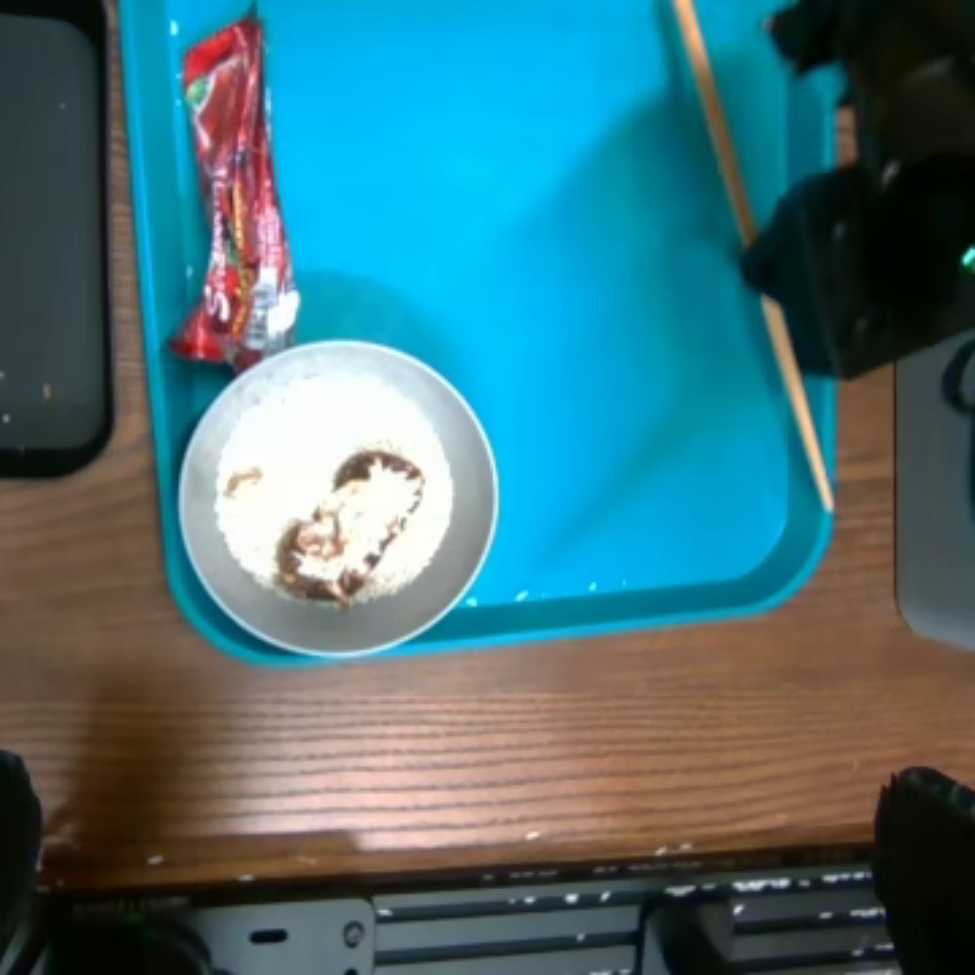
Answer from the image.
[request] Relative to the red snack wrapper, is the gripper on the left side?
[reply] No.
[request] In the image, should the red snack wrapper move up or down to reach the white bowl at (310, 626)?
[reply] Down.
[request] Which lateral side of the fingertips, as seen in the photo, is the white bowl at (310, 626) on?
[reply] Left.
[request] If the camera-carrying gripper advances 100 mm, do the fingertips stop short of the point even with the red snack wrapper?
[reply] Yes.
